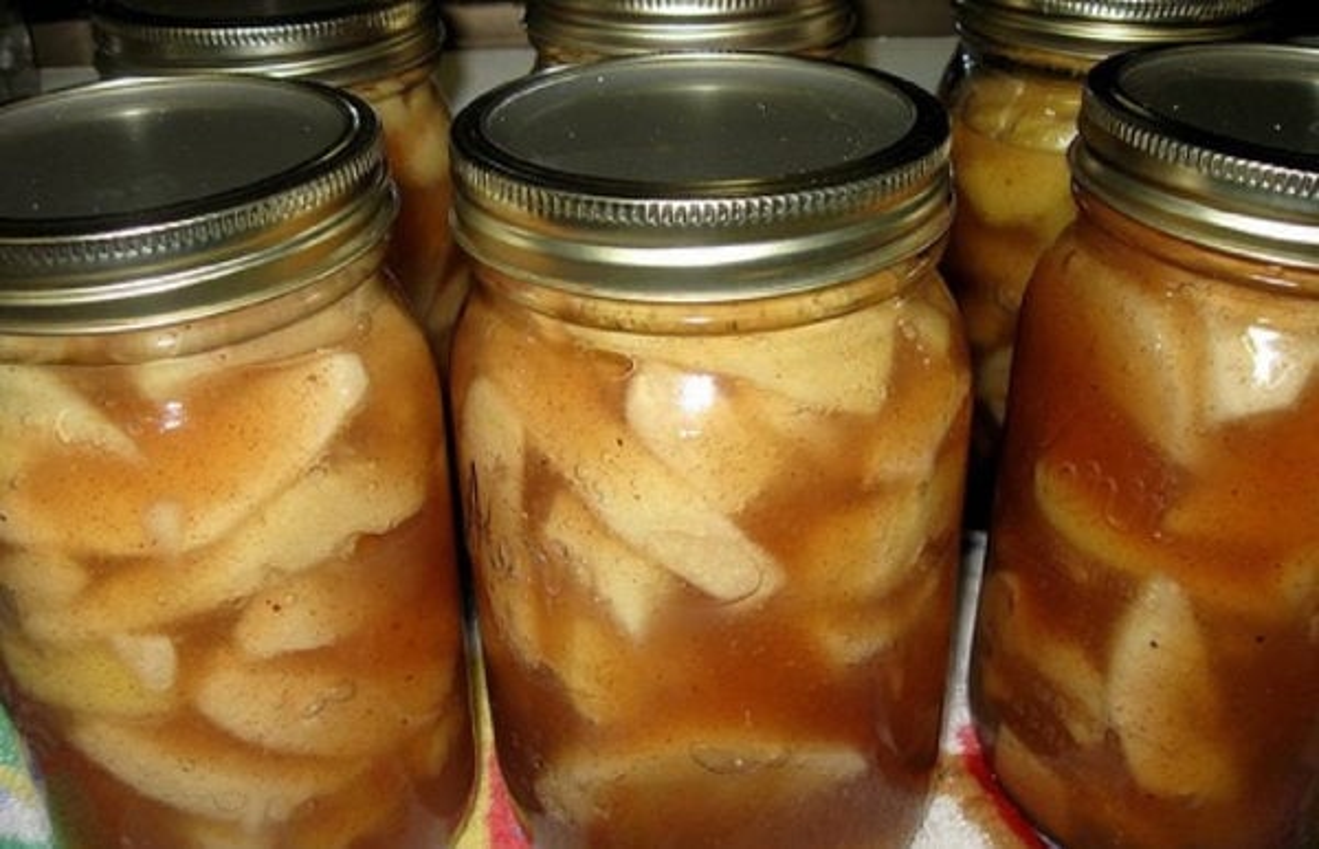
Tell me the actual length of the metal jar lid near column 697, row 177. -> 91 millimeters
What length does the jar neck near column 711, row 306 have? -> 82 millimeters
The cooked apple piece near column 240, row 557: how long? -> 77 millimeters
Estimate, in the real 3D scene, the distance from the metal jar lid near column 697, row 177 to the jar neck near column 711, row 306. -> 27 millimeters
